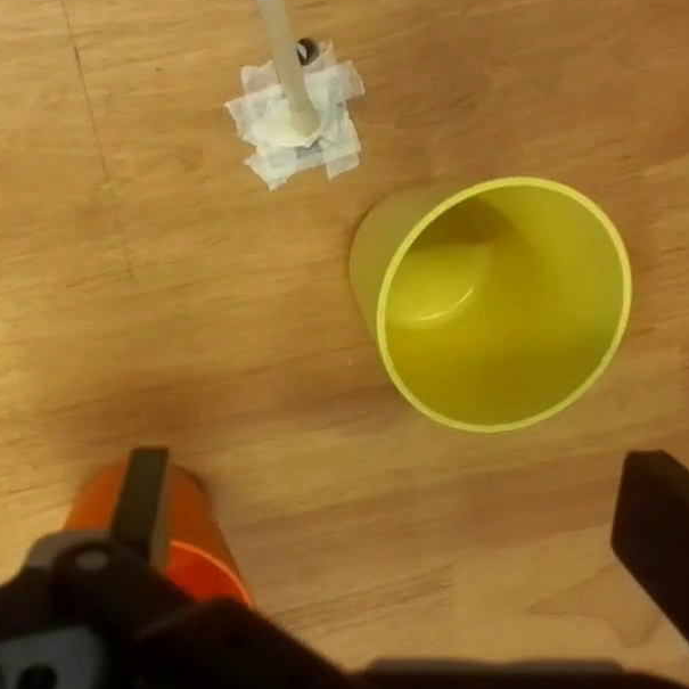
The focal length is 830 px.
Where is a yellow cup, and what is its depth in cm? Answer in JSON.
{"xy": [490, 262], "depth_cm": 31.8}
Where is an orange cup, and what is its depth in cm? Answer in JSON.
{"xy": [202, 569], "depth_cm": 30.2}
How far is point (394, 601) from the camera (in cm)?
37.8
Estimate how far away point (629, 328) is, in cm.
34.4
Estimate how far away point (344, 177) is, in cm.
31.4
